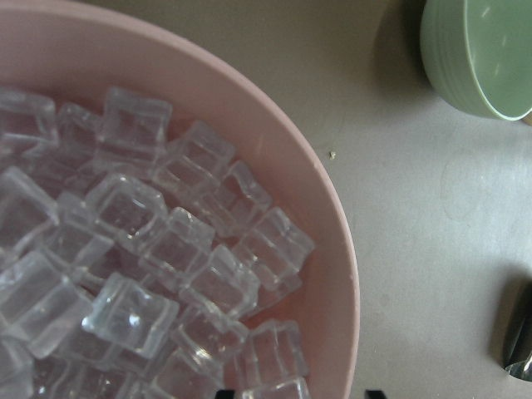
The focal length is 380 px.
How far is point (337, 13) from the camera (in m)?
0.262
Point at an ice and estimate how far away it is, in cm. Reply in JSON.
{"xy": [131, 317], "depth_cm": 13.9}
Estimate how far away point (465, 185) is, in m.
0.365
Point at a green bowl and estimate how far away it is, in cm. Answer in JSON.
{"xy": [475, 41], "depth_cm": 33.0}
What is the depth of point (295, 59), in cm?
24.6
